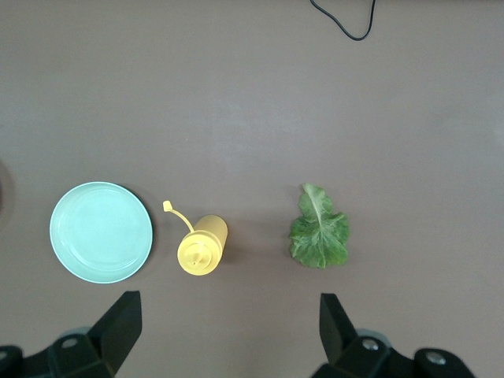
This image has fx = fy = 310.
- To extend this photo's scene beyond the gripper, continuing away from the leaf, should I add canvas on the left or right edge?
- left
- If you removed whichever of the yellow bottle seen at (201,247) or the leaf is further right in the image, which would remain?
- the yellow bottle
